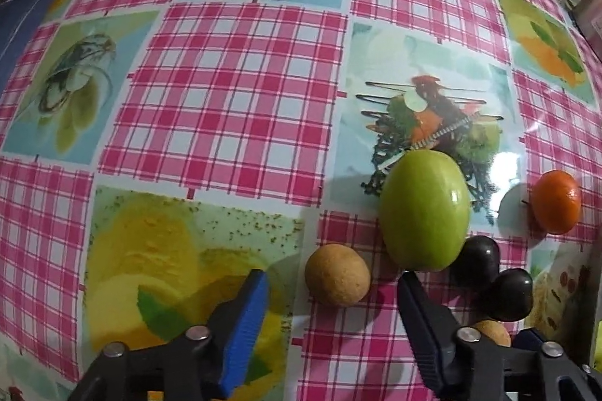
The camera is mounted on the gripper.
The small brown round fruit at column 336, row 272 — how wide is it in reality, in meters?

0.026

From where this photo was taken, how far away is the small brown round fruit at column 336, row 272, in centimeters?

10.8

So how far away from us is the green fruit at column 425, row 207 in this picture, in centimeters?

10.5

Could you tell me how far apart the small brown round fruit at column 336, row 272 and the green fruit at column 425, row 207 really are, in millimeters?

41

